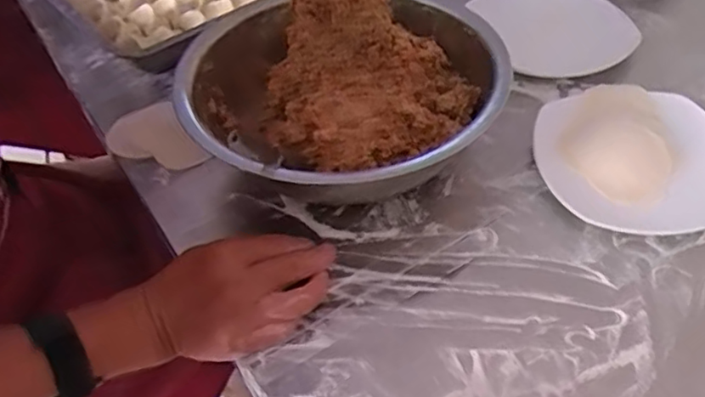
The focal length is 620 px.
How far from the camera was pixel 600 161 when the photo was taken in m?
0.546

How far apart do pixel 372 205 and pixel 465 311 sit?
133mm

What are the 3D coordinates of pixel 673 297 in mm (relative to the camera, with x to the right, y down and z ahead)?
(250, 77, 454)

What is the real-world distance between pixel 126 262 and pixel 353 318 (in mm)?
298

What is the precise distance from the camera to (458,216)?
0.529 meters

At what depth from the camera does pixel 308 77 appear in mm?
578

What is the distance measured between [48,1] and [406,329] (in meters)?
0.581

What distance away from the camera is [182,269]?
45.7cm

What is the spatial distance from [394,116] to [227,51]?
0.661 feet

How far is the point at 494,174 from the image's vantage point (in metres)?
0.563

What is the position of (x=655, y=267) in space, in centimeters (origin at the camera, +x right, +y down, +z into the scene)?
(24.6, 5.5, 47.5)

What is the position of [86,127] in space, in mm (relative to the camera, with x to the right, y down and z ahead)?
(-404, -108, 1001)

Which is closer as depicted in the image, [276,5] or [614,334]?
[614,334]

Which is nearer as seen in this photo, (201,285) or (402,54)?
(201,285)

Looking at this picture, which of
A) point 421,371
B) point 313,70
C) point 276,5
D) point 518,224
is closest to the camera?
point 421,371

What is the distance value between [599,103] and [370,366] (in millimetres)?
345

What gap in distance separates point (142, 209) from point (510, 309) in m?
0.375

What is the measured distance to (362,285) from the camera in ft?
1.611

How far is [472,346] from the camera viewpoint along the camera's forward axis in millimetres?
440

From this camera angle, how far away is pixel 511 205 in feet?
1.750

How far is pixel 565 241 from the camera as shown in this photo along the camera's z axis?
0.498 meters

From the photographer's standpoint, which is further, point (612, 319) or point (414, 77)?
point (414, 77)

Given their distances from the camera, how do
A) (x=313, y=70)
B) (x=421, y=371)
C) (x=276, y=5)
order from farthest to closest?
(x=276, y=5), (x=313, y=70), (x=421, y=371)
